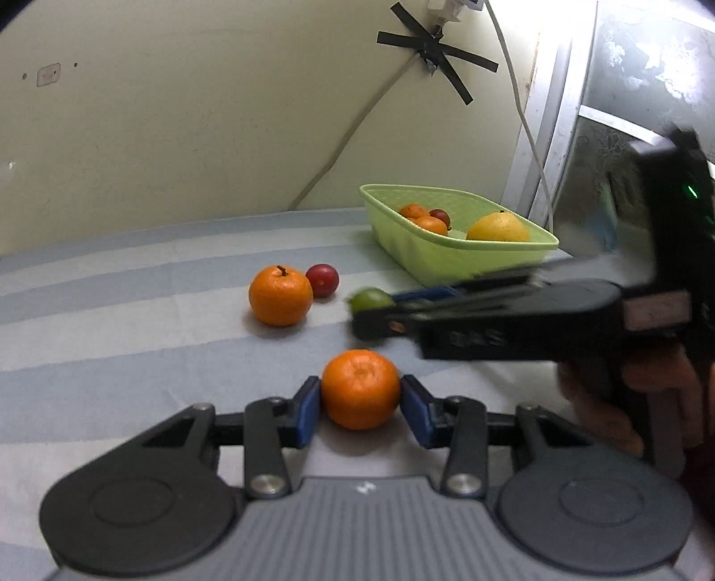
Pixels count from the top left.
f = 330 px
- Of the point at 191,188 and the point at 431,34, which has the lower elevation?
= point at 191,188
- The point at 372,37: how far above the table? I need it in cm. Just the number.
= 25.3
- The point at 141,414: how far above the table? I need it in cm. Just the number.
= 0.0
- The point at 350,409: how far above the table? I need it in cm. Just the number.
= 2.6
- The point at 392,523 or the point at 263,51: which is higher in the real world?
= point at 263,51
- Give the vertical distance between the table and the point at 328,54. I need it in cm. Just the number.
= 21.6
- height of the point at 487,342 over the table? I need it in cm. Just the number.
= 6.6
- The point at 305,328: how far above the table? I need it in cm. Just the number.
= 0.0
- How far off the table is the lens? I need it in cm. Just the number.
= 13.6
